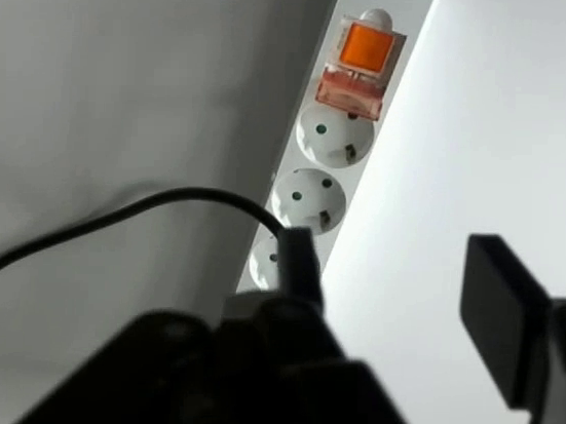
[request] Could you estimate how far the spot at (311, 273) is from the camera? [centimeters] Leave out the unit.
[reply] 15
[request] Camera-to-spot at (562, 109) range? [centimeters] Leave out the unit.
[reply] 42
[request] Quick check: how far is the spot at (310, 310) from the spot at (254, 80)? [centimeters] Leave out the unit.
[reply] 32
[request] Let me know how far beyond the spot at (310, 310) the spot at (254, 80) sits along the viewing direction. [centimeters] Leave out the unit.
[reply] 30
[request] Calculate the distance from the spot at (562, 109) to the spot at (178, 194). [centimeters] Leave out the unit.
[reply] 22
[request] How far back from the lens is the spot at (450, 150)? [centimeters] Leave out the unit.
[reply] 44
